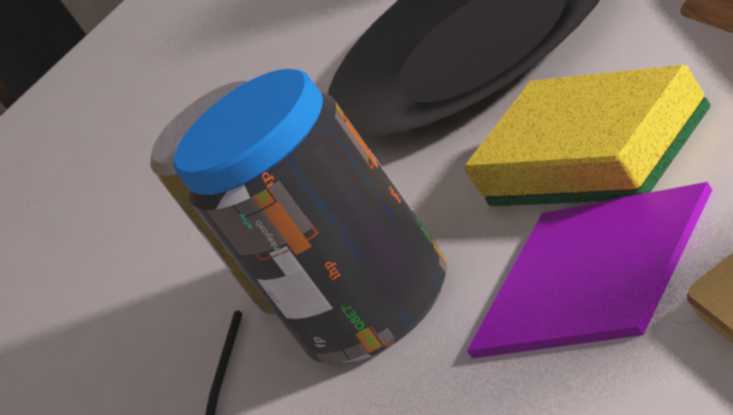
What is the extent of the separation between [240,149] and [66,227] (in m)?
0.435

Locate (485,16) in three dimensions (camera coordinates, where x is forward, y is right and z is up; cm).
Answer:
(129.4, 7.2, 11.6)

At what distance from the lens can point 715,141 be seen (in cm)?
103.9

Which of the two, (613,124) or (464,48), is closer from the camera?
(613,124)

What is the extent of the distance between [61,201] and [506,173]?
47.0 centimetres

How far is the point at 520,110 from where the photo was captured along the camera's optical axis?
1.116 metres

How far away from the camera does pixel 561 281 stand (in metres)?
1.007

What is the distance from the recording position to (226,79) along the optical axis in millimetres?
1465

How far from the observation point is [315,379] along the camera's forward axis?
3.530 ft

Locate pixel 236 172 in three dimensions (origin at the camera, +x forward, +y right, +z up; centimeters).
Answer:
(100.6, -6.2, 1.7)

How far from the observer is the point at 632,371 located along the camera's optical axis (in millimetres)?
928

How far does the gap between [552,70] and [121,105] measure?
0.444 m

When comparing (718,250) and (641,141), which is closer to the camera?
(718,250)

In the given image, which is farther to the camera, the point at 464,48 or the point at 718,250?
the point at 464,48

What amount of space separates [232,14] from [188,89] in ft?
0.309

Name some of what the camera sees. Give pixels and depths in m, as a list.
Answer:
- jar (310, 217): 1.017 m
- sponge (589, 137): 1.052 m

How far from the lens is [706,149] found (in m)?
1.037

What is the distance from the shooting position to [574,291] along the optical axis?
0.993 m
